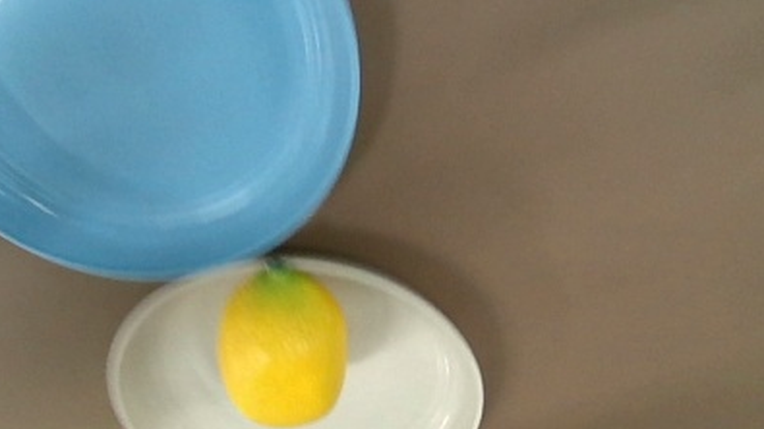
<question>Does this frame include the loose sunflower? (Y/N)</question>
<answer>N.</answer>
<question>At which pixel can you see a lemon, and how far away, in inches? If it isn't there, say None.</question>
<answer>(283, 348), 12.7 inches</answer>
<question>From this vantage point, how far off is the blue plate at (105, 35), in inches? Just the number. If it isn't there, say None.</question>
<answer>11.6</answer>
